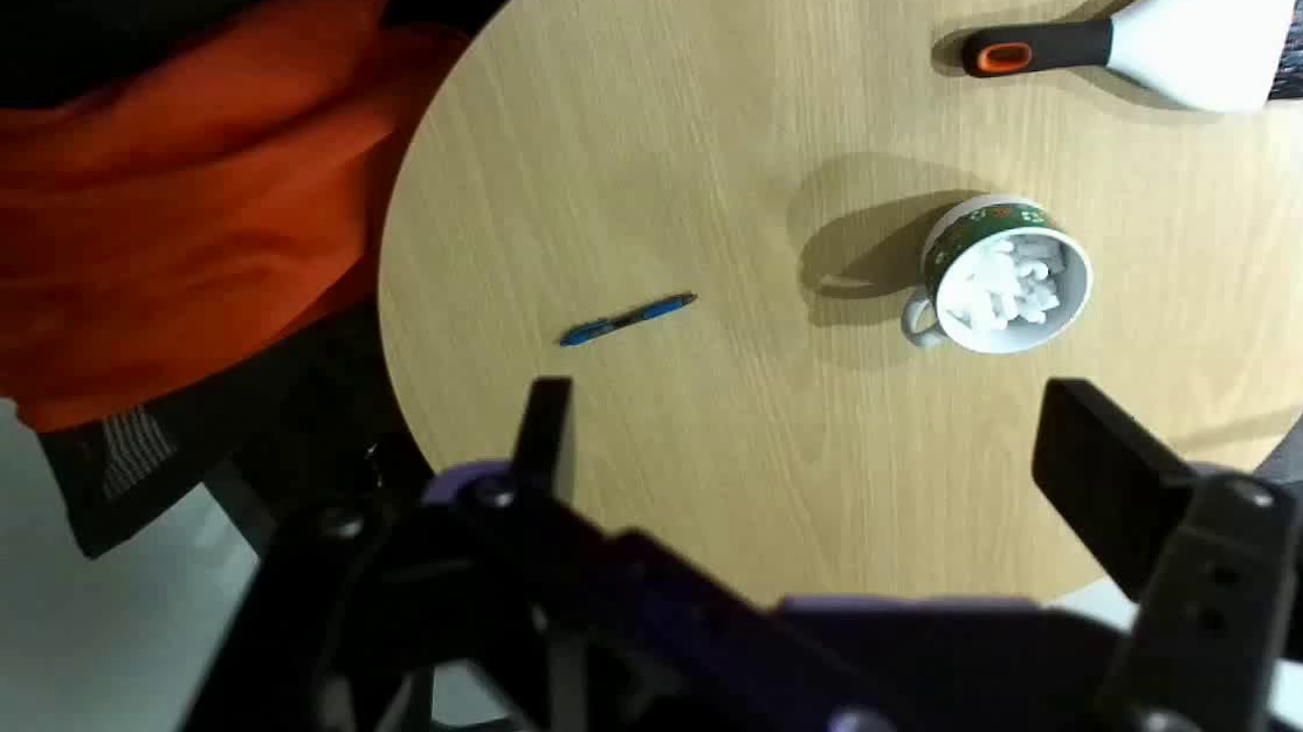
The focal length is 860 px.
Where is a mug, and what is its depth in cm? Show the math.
Position in the image: (959, 237)
Endpoints: (990, 354), (1009, 197)
Size in the image = √((1009 - 990)² + (354 - 197)²) = 158 px
Physical size ≈ 13.3 cm
Depth = focal length × physical size / size in the image = 860 × 13.3 / 158 = 72.4 cm
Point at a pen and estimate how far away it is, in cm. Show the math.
Position in the image: (627, 320)
Endpoints: (558, 341), (697, 296)
Size in the image = √((697 - 558)² + (341 - 296)²) = 146 px
Physical size ≈ 14.2 cm
Depth = focal length × physical size / size in the image = 860 × 14.2 / 146 = 83.6 cm
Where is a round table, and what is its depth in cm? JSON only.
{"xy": [704, 111], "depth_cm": 69.0}
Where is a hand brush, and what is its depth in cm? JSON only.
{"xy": [1185, 28], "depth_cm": 61.5}
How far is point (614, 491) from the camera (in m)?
0.963
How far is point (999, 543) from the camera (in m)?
1.002
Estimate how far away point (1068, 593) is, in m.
1.055
